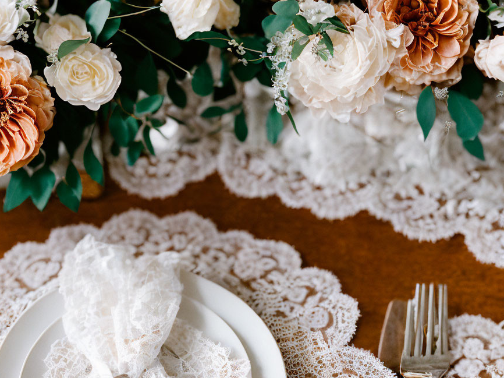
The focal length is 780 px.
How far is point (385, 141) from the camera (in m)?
0.738
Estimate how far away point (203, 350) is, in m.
0.592
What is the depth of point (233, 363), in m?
0.580
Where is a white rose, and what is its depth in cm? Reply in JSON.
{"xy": [348, 66], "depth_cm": 56.9}
